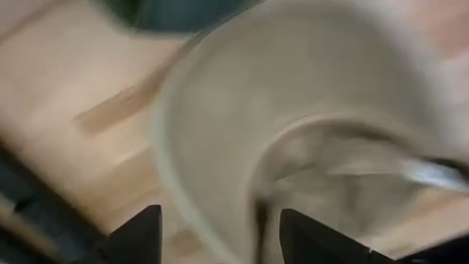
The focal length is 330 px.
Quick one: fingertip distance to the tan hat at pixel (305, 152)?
Roughly 142 millimetres.
